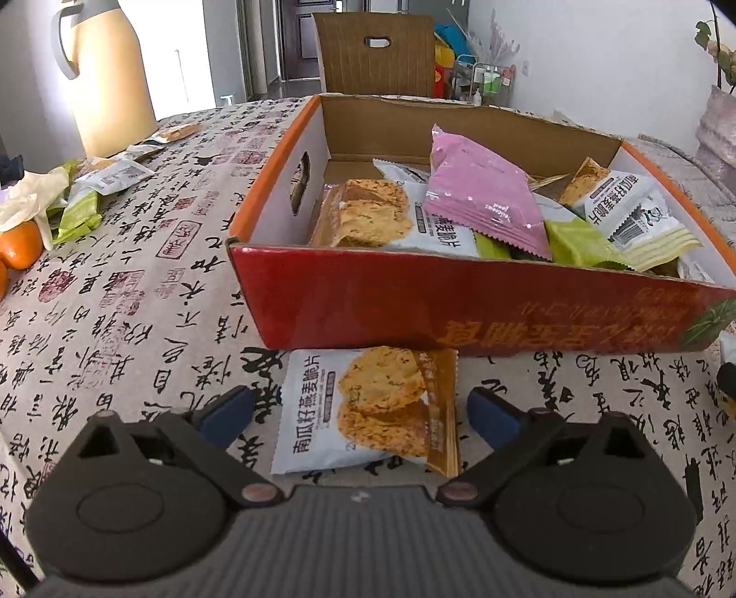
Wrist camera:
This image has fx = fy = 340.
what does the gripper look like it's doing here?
It seems to be picking up or setting down a snack packet in front of the box of snacks.
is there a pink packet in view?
Yes, a pink packet is sitting on top of the other packets.
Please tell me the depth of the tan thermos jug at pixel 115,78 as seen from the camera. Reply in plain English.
From where the picture was taken, the tan thermos jug at pixel 115,78 is about 324 millimetres away.
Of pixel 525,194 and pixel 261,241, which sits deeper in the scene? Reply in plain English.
Given pixel 525,194 and pixel 261,241, the farther one from the lens is pixel 525,194.
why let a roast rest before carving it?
Resting helps the meat hold on to its juices, so less runs out when you cut it.
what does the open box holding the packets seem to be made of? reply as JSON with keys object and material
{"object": "open box", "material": "cardboard"}
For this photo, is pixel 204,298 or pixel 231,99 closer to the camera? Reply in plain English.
For pixel 204,298 versus pixel 231,99, closer to the camera is pixel 204,298.
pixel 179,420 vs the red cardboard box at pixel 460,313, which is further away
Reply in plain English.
In terms of distance to the camera, between pixel 179,420 and the red cardboard box at pixel 460,313 the larger belongs to the red cardboard box at pixel 460,313.
